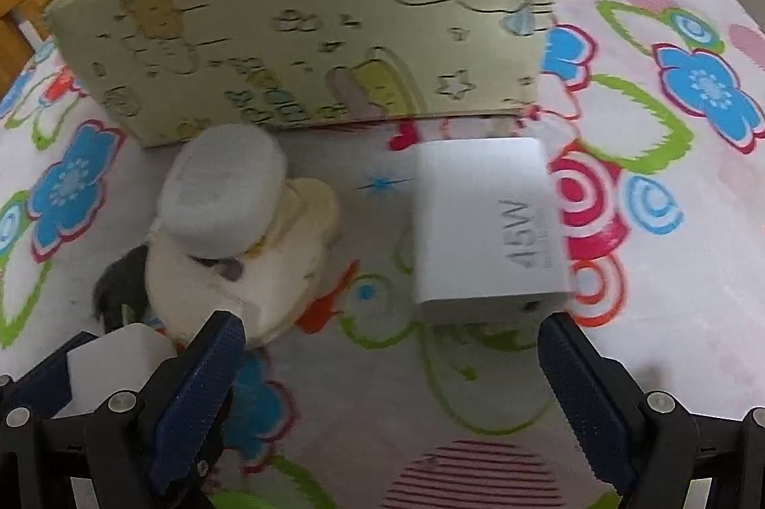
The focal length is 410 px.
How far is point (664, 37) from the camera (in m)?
0.198
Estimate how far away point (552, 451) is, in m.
0.103
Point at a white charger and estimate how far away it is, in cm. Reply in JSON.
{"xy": [491, 262], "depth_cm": 11.2}
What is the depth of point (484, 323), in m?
0.129
